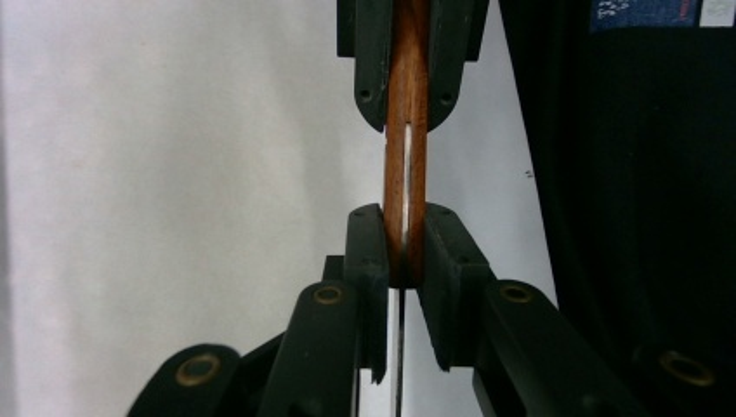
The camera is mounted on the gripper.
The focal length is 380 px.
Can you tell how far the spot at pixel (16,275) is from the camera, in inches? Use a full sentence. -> Relative to the camera, the spot at pixel (16,275) sits at a depth of 6 in.
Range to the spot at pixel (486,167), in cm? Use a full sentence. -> The estimated depth of the spot at pixel (486,167) from the camera is 15 cm.
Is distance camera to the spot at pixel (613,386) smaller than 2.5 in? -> yep
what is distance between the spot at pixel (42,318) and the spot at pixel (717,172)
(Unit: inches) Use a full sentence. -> A straight line from the spot at pixel (42,318) to the spot at pixel (717,172) would be 11 in long.
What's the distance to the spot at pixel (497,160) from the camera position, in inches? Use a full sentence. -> Along the camera's viewing axis, the spot at pixel (497,160) is 6 in out.
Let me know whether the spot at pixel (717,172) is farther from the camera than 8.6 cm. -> yep
